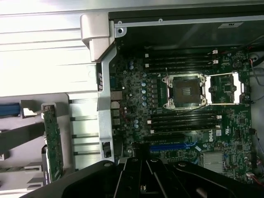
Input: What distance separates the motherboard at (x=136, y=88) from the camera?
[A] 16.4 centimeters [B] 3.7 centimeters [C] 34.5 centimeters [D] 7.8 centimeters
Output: [C]
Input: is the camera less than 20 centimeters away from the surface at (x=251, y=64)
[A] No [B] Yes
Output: [A]
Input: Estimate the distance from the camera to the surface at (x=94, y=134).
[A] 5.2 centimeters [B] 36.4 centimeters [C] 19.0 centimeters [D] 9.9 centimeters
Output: [B]
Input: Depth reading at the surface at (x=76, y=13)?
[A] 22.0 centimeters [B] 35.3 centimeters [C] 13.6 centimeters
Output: [B]
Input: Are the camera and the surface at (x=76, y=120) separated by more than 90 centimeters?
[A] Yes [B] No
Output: [B]
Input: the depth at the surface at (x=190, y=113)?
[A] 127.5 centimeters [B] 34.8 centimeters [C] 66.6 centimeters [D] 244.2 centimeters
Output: [B]
